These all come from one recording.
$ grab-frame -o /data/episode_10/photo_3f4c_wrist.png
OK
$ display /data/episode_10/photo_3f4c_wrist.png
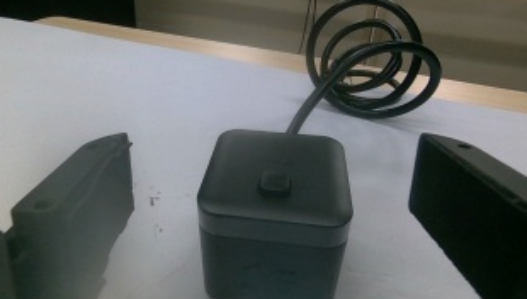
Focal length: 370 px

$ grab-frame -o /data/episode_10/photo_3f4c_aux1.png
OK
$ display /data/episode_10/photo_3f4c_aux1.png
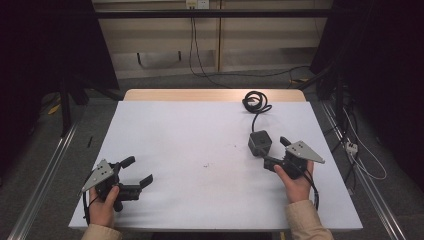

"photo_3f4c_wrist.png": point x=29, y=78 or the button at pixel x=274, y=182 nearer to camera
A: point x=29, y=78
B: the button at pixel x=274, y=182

B

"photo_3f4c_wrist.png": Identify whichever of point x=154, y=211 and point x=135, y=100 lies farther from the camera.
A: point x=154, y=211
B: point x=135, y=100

B

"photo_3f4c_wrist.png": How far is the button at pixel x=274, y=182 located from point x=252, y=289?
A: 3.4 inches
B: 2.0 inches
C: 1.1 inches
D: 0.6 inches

B

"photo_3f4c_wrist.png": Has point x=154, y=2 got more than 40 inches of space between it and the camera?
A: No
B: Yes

B

